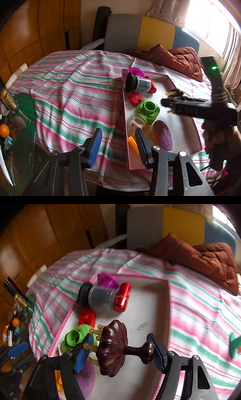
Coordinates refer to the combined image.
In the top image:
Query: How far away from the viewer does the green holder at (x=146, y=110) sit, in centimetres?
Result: 18.1 cm
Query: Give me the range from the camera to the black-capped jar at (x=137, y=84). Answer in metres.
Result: 0.238 m
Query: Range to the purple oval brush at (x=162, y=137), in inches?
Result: 6.3 in
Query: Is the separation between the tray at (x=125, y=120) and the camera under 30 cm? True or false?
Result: true
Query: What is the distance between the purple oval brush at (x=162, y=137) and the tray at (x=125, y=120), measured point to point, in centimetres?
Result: 8.3 cm
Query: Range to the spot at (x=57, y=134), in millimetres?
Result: 168 mm
